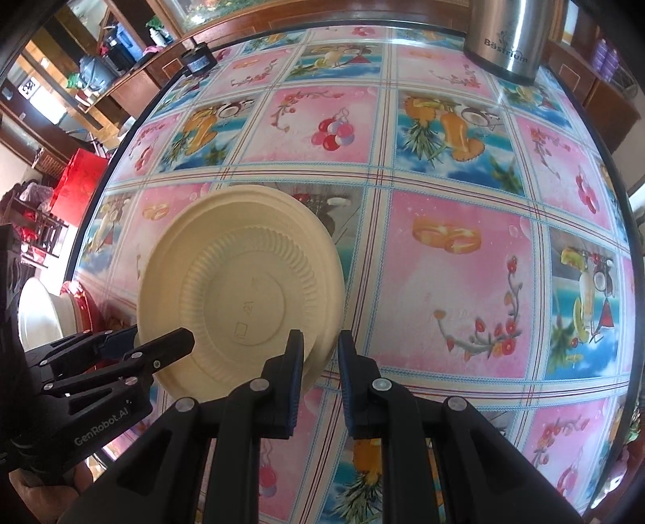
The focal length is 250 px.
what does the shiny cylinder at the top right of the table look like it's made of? it looks like it's made of metal.
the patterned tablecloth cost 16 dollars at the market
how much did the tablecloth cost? the tablecloth cost 16 dollars.
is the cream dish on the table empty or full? it's empty
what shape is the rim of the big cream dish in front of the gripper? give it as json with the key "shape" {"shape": "round"}
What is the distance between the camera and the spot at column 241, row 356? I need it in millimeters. 156 millimeters
